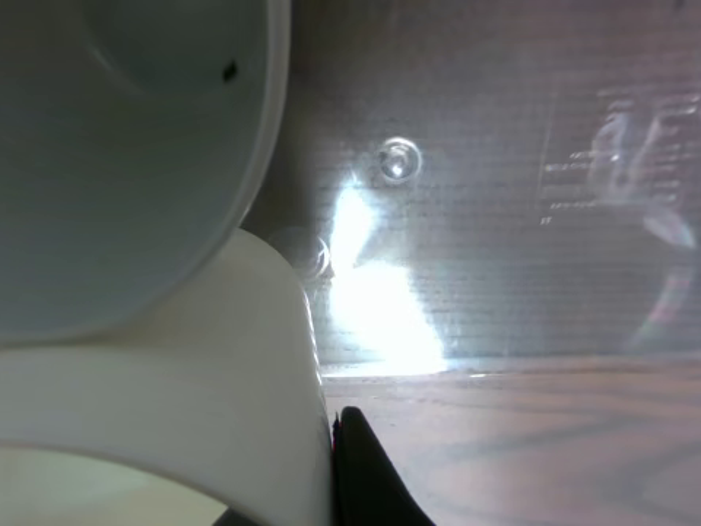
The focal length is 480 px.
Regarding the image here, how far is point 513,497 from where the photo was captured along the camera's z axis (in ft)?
0.70

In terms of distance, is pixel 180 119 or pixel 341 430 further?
pixel 180 119

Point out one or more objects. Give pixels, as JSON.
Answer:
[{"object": "cup", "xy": [140, 382]}]

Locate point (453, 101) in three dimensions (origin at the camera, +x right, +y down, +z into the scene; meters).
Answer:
(0.026, -0.042, 0.124)

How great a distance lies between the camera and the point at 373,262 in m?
0.15

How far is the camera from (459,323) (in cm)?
16.2

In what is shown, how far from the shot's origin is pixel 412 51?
0.12m

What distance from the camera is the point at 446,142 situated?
5.10 inches

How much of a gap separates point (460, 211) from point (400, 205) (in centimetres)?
1.8

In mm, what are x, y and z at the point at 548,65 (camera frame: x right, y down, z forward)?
(49, -49, 119)

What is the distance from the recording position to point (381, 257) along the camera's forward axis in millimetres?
148

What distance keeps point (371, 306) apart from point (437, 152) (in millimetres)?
54

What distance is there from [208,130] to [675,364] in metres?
0.17

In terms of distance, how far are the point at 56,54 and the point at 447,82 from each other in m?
0.10

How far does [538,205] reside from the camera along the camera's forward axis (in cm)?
13.9

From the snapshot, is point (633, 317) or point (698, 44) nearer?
point (698, 44)

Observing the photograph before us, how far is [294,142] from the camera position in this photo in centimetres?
12.9

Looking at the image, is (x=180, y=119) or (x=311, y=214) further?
(x=311, y=214)
